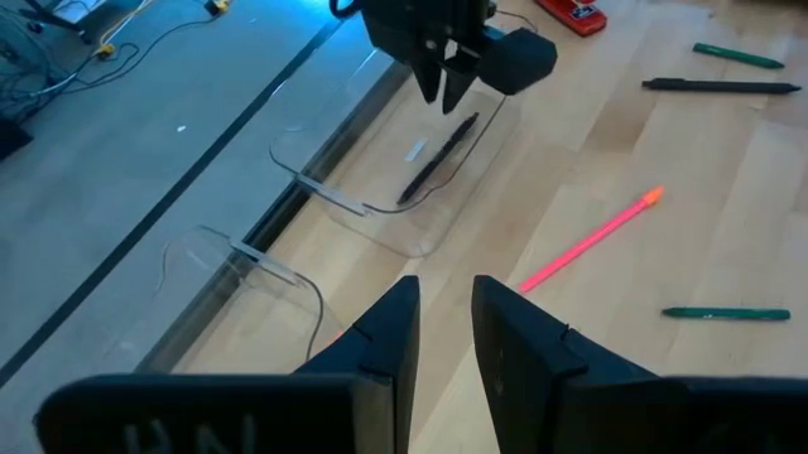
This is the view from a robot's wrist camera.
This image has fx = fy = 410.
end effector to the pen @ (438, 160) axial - 37.2 centimetres
